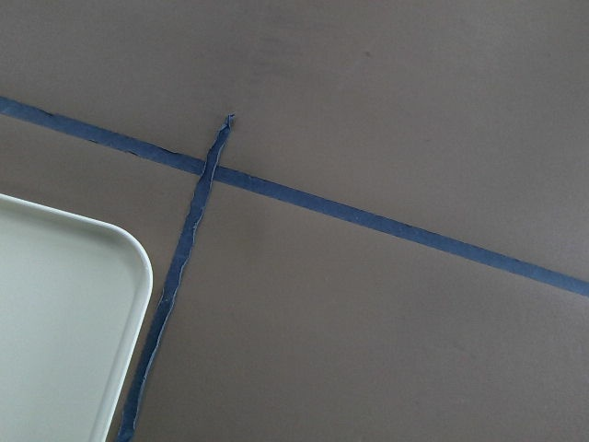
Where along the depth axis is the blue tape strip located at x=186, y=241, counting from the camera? Roughly 26.6 centimeters
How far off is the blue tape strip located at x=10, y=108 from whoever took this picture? Roughly 25.7 centimeters
